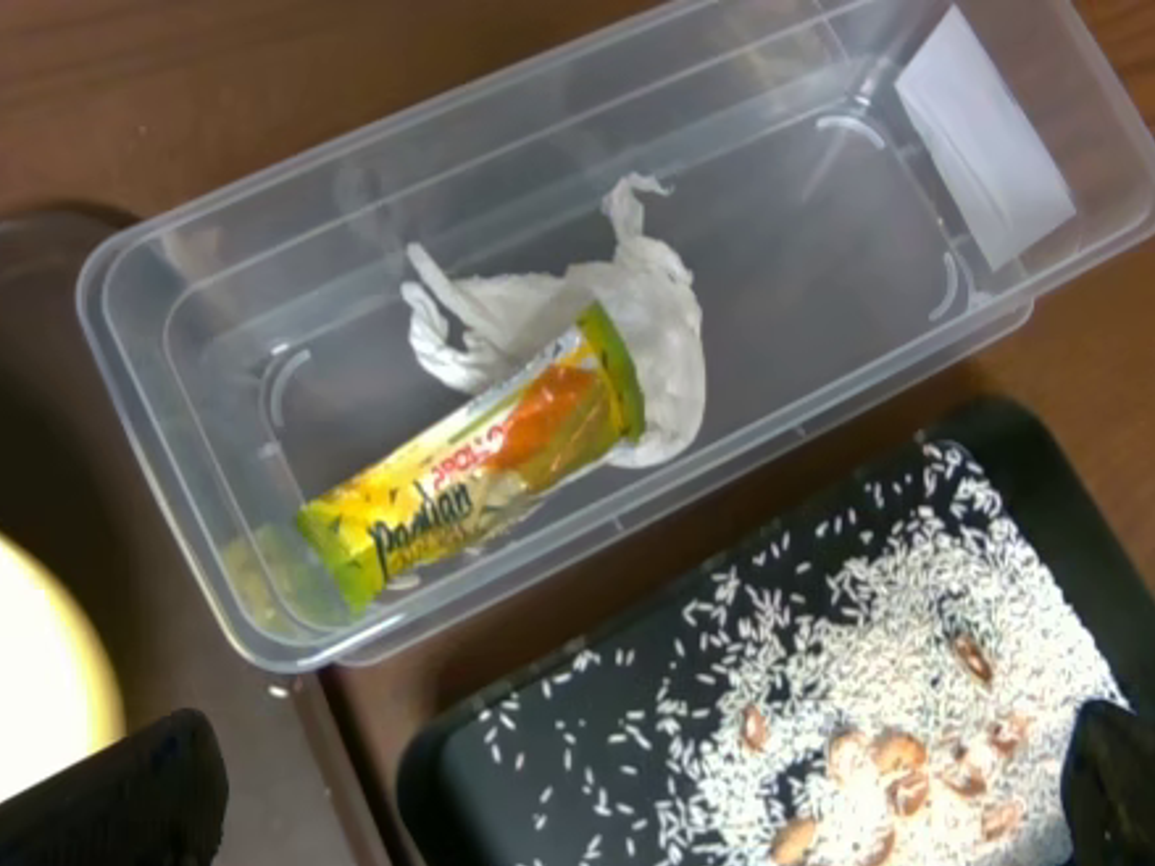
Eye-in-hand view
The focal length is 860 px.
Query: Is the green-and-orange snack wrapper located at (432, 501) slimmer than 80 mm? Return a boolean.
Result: True
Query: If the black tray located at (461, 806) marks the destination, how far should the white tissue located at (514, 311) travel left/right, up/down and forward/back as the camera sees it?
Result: 19 mm to the left, 183 mm down, 2 mm back.
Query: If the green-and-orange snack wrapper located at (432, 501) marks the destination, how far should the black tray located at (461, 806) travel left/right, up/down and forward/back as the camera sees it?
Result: 9 mm to the left, 113 mm up, 6 mm back.
